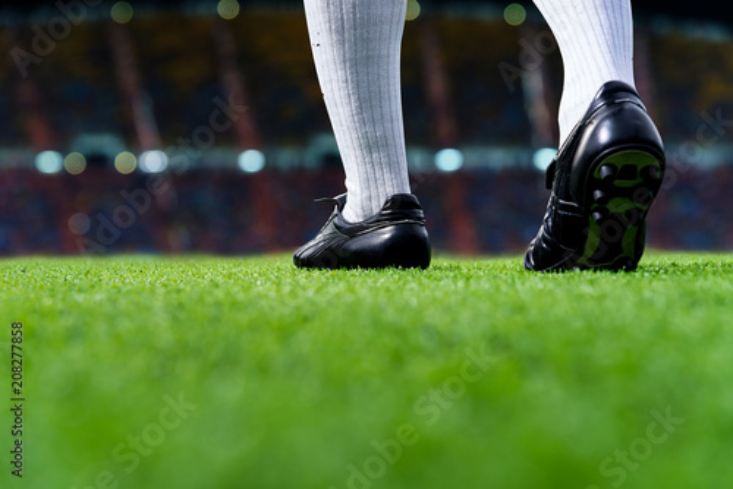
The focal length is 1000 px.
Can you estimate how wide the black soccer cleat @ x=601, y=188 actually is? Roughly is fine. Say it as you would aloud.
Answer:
One hundred seventeen millimetres
